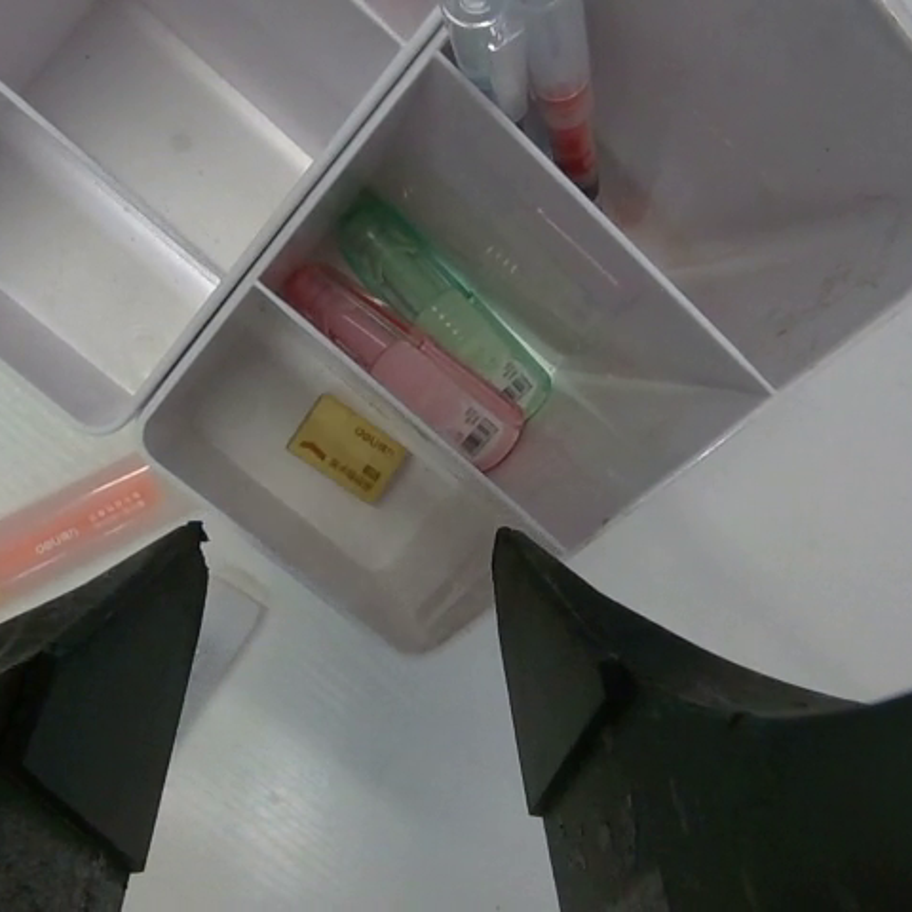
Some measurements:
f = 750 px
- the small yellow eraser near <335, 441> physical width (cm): 2.2
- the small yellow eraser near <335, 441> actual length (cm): 3.3
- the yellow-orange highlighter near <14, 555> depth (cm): 22.5
